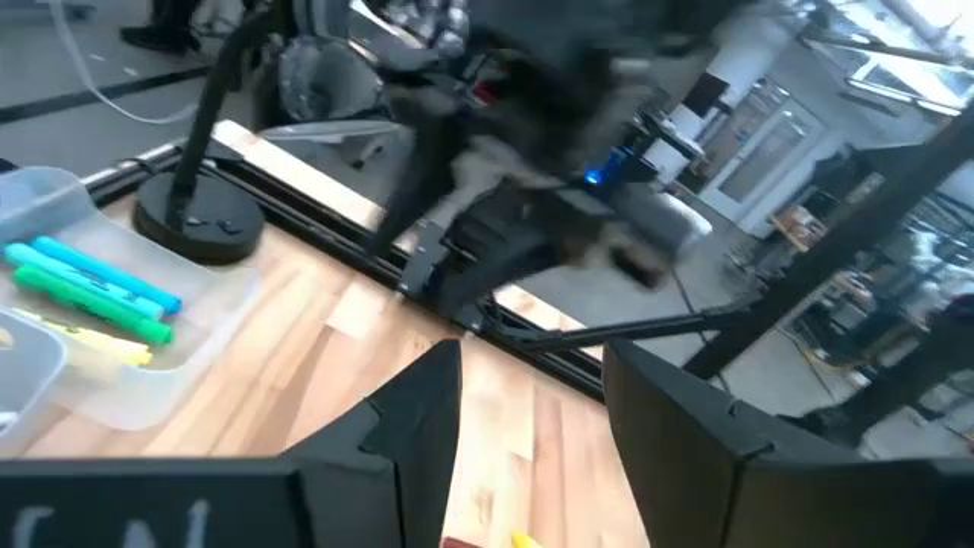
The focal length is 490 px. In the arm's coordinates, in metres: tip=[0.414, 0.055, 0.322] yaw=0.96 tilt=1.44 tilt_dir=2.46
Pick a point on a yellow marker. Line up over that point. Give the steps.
Yellow marker: at (127, 350)
Spot straight below the gripper: below the picture
Error right in the picture: about -0.175 m
Error up in the picture: about 0.229 m
Picture right, in the arm's axes = (cos(yaw), sin(yaw)) = (cos(0.96), sin(0.96)) = (0.574, 0.819)
Picture up, in the arm's axes = (-sin(yaw), cos(yaw)) = (-0.819, 0.574)
Move = error right * picture right + error up * picture up = -0.175 * (0.574, 0.819) + 0.229 * (-0.819, 0.574) = (-0.288, -0.012) m
New position = tip + move = (0.414, 0.055) + (-0.288, -0.012) = (0.126, 0.043) m
Distance to move = sqrt((-0.288)^2 + (-0.012)^2) = 0.288 m
Lined up to begin with (within 0.02 m)? 0.288 >= 0.02, so no
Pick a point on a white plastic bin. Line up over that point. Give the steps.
White plastic bin: at (127, 395)
Spot straight below the gripper: below the picture
Error right in the picture: about -0.153 m
Error up in the picture: about 0.198 m
Picture right, in the arm's axes = (cos(yaw), sin(yaw)) = (cos(0.96), sin(0.96)) = (0.574, 0.819)
Picture up, in the arm's axes = (-sin(yaw), cos(yaw)) = (-0.819, 0.574)
Move = error right * picture right + error up * picture up = -0.153 * (0.574, 0.819) + 0.198 * (-0.819, 0.574) = (-0.250, -0.012) m
New position = tip + move = (0.414, 0.055) + (-0.250, -0.012) = (0.164, 0.043) m
Distance to move = sqrt((-0.250)^2 + (-0.012)^2) = 0.250 m
Lined up to begin with (within 0.02 m)? 0.250 >= 0.02, so no
